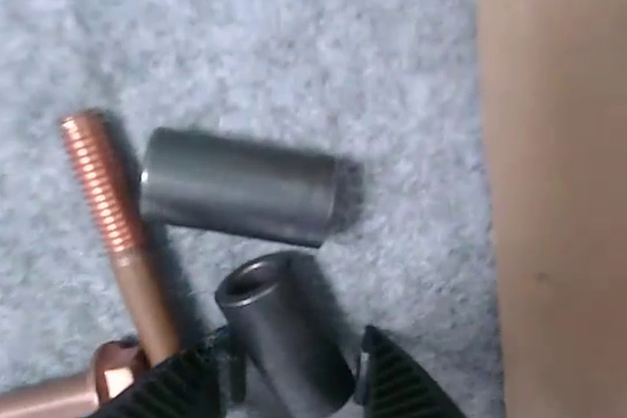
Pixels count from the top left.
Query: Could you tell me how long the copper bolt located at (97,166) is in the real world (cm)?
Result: 5.2 cm.
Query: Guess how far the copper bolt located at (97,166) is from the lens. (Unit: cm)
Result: 9.6 cm.
